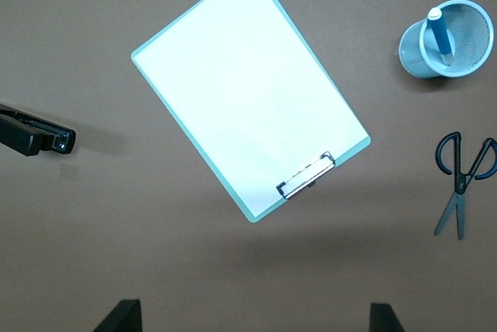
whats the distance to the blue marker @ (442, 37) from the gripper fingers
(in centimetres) 45 cm
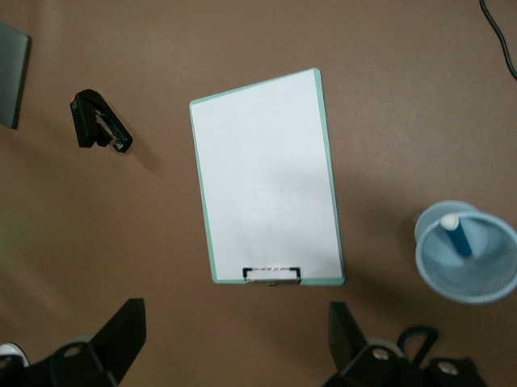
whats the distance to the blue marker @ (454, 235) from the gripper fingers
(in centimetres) 25 cm
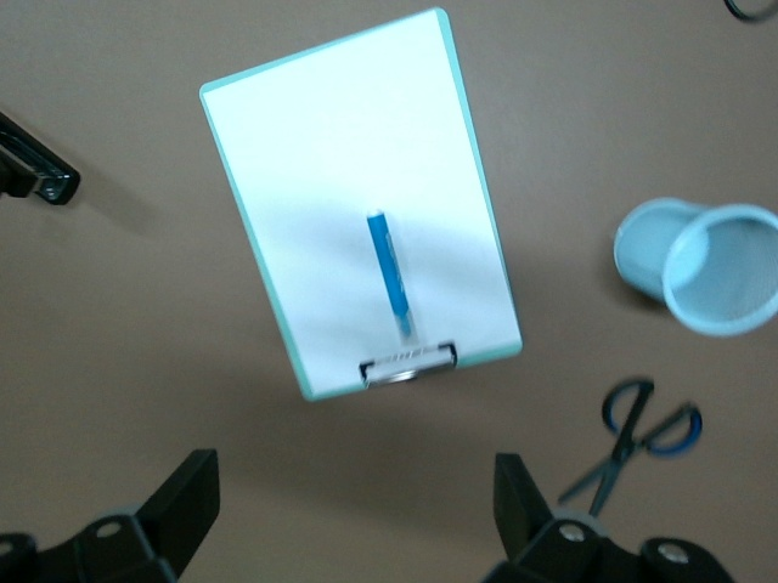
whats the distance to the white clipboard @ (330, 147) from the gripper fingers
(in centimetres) 32 cm
